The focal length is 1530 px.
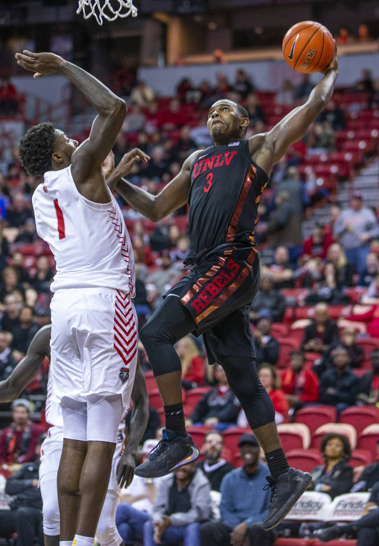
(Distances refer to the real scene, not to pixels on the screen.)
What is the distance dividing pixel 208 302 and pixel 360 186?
24.7 metres

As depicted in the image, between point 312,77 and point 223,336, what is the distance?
32418 mm

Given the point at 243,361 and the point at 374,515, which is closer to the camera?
the point at 243,361

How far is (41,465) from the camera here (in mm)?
10086

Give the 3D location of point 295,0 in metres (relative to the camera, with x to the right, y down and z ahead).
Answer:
(3.20, -8.22, 46.09)

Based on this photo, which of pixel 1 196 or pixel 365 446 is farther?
pixel 1 196

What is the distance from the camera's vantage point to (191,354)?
68.3ft

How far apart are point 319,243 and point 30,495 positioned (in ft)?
34.4

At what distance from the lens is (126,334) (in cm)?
800

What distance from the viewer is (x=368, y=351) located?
20187 millimetres

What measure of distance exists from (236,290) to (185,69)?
37.1m

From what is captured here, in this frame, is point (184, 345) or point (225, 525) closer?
point (225, 525)

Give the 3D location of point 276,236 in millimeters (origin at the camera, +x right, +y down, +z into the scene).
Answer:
(1506, -636, 26531)

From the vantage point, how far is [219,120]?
890 centimetres

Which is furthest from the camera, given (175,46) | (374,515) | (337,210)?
(175,46)

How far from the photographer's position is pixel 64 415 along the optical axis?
8.12m

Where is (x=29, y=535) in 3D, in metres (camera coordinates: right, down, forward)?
(-1.63, 2.68, 15.62)

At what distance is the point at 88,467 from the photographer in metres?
7.63

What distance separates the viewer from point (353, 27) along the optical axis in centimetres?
4969

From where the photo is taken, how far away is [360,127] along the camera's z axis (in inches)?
1380

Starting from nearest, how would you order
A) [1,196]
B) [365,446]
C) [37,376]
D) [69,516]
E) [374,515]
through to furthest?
[69,516] → [374,515] → [365,446] → [37,376] → [1,196]

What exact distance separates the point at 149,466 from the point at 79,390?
54 centimetres

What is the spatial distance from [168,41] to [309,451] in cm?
3523
